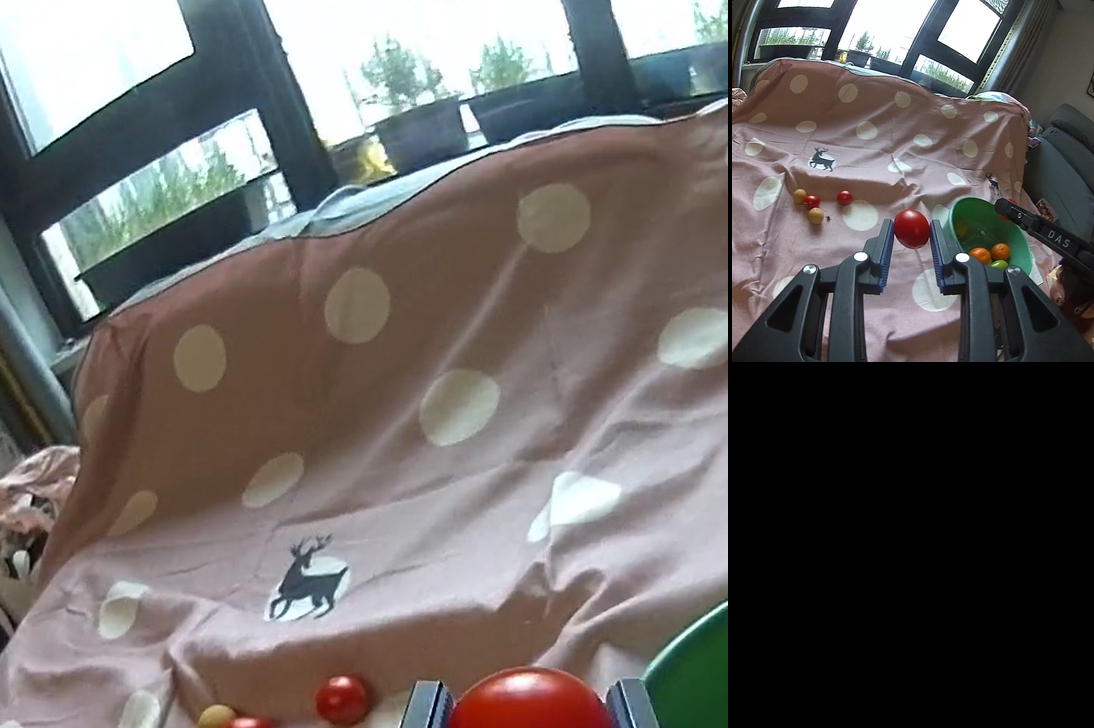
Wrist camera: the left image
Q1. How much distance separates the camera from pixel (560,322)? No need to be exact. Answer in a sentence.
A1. The z-distance from the camera to pixel (560,322) is 54 centimeters.

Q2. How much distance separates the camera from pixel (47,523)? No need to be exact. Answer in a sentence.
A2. The z-distance from the camera to pixel (47,523) is 78 centimeters.

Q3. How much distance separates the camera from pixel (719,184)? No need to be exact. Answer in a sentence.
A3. The z-distance from the camera to pixel (719,184) is 52 centimeters.

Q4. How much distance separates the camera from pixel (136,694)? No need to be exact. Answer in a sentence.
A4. The z-distance from the camera to pixel (136,694) is 39 centimeters.

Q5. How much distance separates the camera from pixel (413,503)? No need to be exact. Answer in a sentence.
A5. The z-distance from the camera to pixel (413,503) is 49 centimeters.

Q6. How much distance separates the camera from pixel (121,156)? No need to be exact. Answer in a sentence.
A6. The z-distance from the camera to pixel (121,156) is 131 centimeters.

